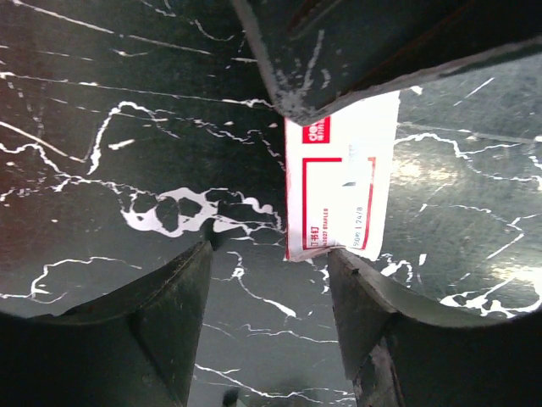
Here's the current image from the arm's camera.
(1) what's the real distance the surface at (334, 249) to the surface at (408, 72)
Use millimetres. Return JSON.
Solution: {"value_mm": 85}
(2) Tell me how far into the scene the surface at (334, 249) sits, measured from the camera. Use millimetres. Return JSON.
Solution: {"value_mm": 138}
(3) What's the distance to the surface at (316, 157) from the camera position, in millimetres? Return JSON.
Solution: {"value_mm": 121}
